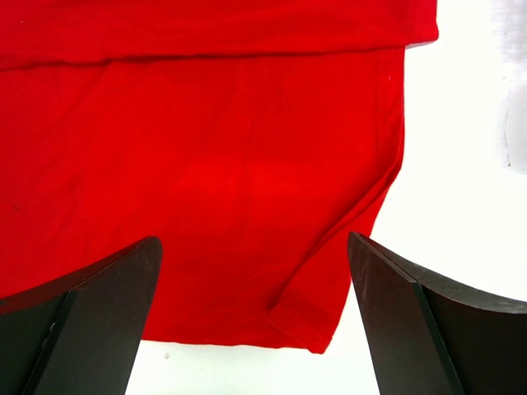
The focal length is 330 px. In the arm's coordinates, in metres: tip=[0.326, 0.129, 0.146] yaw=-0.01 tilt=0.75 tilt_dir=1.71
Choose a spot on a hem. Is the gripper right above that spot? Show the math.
Hem: pixel (325, 329)
Going straight down, the gripper lands at: (279, 204)
Error right in the image ≈ 0.038 m
Error up in the image ≈ -0.108 m
Image right, in the arm's axes = (cos(yaw), sin(yaw)) = (cos(-0.01), sin(-0.01)) = (1.000, -0.010)
Image up, in the arm's axes = (-sin(yaw), cos(yaw)) = (0.010, 1.000)
Move = error right × image right + error up × image up = 0.038 × (1.000, -0.010) + (-0.108) × (0.010, 1.000) = (0.037, -0.108) m
New position = tip + move = (0.326, 0.129) + (0.037, -0.108) = (0.363, 0.021) m
Distance to move = √(0.037² + (-0.108)²) = 0.114 m
Lined up (within 0.02 m)? 0.114 ≥ 0.02, so no
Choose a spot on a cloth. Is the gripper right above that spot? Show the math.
Cloth: pixel (206, 181)
Going straight down, the gripper lands at: (279, 204)
Error right in the image ≈ -0.061 m
Error up in the image ≈ 0.019 m
Image right, in the arm's axes = (cos(yaw), sin(yaw)) = (cos(-0.01), sin(-0.01)) = (1.000, -0.010)
Image up, in the arm's axes = (-sin(yaw), cos(yaw)) = (0.010, 1.000)
Move = error right × image right + error up × image up = -0.061 × (1.000, -0.010) + 0.019 × (0.010, 1.000) = (-0.061, 0.020) m
New position = tip + move = (0.326, 0.129) + (-0.061, 0.020) = (0.265, 0.149) m
Distance to move = √((-0.061)² + 0.020²) = 0.064 m
Lined up (within 0.02 m)? 0.064 ≥ 0.02, so no
